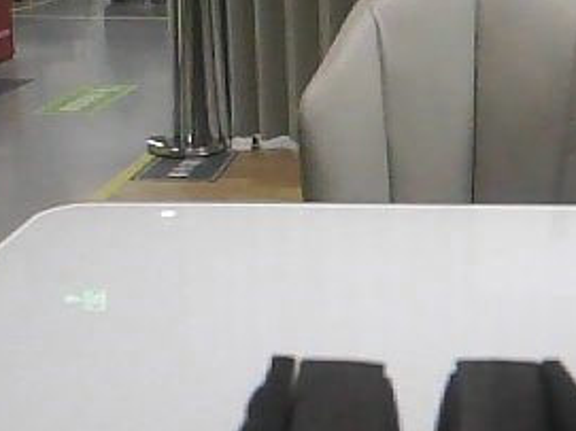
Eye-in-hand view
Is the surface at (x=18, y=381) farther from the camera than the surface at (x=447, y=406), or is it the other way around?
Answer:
the surface at (x=18, y=381)
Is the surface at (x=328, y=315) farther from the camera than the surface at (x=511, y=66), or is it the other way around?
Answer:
the surface at (x=511, y=66)
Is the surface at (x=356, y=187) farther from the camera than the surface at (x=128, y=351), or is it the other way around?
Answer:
the surface at (x=356, y=187)
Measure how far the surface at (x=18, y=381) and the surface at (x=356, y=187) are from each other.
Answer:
768 millimetres
